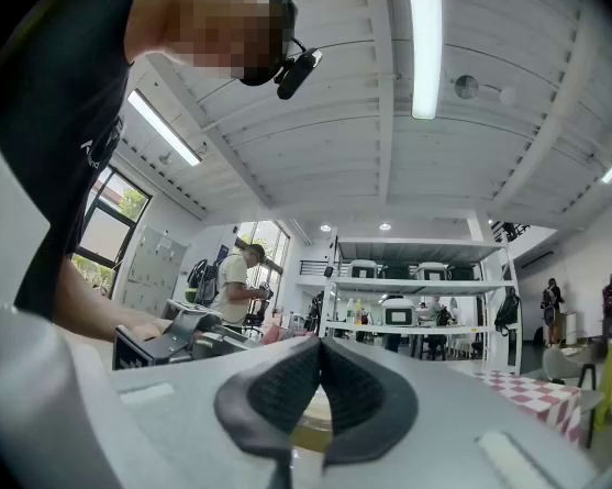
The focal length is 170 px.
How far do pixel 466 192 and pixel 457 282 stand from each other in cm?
200.3

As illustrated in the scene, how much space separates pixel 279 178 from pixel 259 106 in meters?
1.302

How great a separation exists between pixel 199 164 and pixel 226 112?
1354 millimetres

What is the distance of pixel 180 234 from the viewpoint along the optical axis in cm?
381.9

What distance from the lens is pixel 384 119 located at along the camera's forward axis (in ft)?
4.858

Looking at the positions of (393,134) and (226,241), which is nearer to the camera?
(393,134)

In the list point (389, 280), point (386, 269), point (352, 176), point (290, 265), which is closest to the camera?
point (389, 280)

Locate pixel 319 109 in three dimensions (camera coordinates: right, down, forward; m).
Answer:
(0.125, -1.614, 1.690)

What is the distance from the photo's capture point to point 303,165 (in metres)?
2.557

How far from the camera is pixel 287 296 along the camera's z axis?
7.447m

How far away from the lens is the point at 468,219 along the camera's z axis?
2259 millimetres

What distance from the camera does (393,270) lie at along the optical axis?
1792 mm

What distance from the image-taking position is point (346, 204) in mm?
2967

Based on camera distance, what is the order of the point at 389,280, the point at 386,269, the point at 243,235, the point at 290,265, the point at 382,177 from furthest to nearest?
1. the point at 290,265
2. the point at 243,235
3. the point at 382,177
4. the point at 386,269
5. the point at 389,280

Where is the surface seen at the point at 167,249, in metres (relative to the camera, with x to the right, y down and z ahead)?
(-2.988, 0.078, 3.071)

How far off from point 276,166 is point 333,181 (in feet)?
3.278

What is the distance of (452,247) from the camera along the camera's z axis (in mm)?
1592

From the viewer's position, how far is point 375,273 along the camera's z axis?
6.108ft

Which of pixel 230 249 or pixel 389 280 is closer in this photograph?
pixel 389 280

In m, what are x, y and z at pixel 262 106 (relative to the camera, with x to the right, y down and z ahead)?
(-0.573, -1.721, 1.739)

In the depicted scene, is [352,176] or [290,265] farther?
[290,265]

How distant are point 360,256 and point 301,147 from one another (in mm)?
1828

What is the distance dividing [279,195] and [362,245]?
6.907 feet
